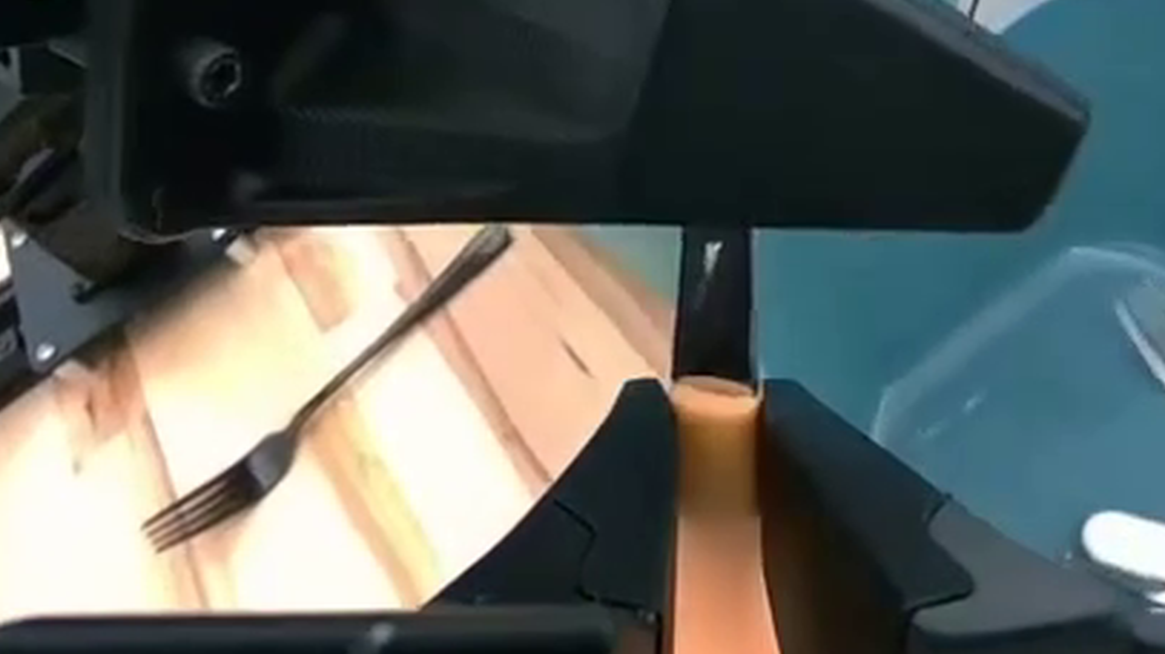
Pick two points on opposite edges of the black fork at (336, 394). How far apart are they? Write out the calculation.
Physical size: about 20.8 cm
Endpoints: (159, 549), (510, 244)
Size in pixels = sqrt((510 - 159)^2 + (549 - 244)^2) = 465 px
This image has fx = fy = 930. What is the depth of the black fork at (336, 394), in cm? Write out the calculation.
Distance = focal length * physical size / size in pixels = 930 * 20.8 / 465 = 41.6 cm
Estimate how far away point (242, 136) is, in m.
0.09
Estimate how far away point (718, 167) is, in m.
0.08
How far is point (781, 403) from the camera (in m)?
0.10
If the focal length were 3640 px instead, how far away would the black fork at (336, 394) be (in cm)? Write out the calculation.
Distance = focal length * physical size / size in pixels = 3640 * 20.8 / 465 = 162.8 cm
